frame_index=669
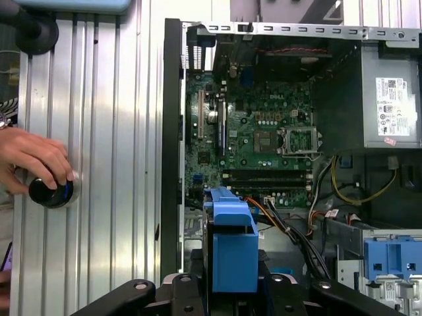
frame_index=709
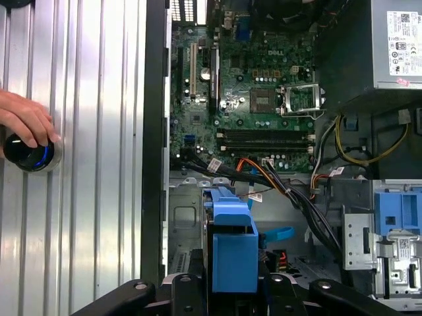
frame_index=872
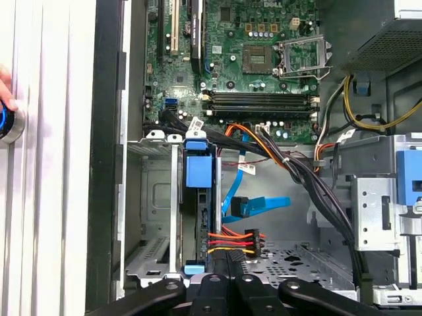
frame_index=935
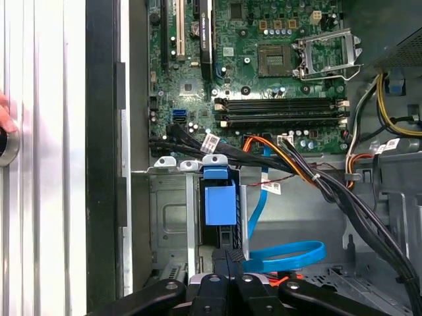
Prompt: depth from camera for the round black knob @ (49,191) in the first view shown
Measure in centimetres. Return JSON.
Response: {"answer_cm": 42.2}

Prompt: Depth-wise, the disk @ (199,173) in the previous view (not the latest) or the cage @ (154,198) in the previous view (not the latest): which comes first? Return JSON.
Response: {"answer": "disk"}

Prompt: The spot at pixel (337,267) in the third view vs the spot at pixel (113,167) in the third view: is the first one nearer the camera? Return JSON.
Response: {"answer": false}

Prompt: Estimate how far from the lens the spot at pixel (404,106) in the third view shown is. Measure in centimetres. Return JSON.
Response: {"answer_cm": 34.9}

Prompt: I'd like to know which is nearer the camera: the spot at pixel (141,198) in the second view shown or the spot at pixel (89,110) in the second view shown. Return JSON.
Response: {"answer": "spot at pixel (141,198) in the second view shown"}

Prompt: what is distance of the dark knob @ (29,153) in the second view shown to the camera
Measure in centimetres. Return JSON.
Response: {"answer_cm": 38.4}

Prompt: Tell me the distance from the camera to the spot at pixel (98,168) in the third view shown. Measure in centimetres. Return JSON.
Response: {"answer_cm": 20.2}

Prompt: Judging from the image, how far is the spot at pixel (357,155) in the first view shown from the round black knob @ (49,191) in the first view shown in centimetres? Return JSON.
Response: {"answer_cm": 52.9}

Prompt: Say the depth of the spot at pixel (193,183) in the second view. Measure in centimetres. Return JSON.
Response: {"answer_cm": 28.4}

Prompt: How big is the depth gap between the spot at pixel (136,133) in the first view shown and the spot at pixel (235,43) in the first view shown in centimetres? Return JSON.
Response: {"answer_cm": 13.0}

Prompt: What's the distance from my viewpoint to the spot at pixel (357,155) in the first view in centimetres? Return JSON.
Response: {"answer_cm": 46.5}

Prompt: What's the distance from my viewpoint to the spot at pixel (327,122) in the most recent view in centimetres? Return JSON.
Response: {"answer_cm": 30.4}

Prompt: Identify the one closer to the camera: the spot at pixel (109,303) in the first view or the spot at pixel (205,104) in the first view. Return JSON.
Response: {"answer": "spot at pixel (109,303) in the first view"}

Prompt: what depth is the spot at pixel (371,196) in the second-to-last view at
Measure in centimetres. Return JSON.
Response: {"answer_cm": 21.7}

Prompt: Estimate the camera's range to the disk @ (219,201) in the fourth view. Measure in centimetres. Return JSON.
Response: {"answer_cm": 17.8}

